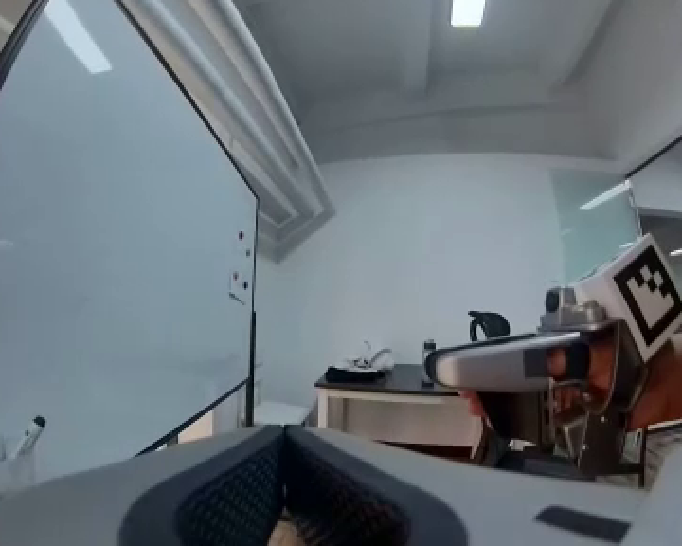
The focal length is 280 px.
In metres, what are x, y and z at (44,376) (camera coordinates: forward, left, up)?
(0.241, 0.391, -0.140)

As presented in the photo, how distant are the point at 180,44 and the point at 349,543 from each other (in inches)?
46.79

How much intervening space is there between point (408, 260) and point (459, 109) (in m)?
1.54

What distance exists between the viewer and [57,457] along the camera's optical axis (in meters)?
0.23

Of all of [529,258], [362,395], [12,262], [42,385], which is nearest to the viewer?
[12,262]

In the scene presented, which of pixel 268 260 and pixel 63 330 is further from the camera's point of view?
pixel 268 260

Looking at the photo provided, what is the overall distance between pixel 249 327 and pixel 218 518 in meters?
1.24

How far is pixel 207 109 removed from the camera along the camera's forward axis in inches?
41.77

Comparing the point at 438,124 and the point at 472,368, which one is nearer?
the point at 472,368

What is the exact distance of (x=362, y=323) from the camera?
2.28 metres

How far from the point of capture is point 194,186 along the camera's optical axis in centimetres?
70.8

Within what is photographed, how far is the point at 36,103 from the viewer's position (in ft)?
0.71

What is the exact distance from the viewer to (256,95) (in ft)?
3.44

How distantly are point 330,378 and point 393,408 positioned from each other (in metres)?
0.76

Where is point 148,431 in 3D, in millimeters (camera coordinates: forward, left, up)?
(468, 397, -344)

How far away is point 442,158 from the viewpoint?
7.929 feet

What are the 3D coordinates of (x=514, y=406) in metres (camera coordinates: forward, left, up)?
(0.206, -0.141, -0.102)

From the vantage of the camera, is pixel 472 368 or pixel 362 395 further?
pixel 362 395

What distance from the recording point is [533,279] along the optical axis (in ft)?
6.98

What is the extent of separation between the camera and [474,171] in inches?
92.45

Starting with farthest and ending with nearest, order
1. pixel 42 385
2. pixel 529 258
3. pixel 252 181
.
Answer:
pixel 529 258, pixel 252 181, pixel 42 385

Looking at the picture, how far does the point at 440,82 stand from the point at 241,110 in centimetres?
230.7

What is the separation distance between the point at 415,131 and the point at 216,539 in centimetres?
289.4
